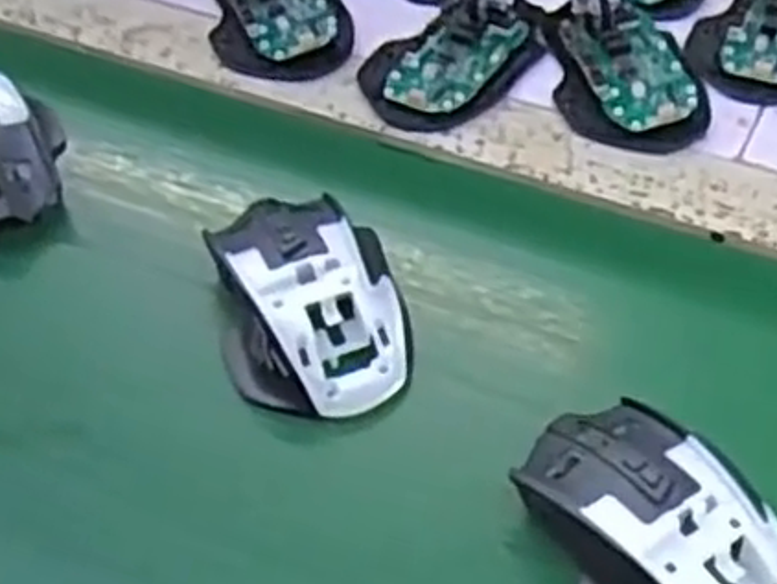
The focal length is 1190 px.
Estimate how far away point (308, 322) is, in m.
0.47
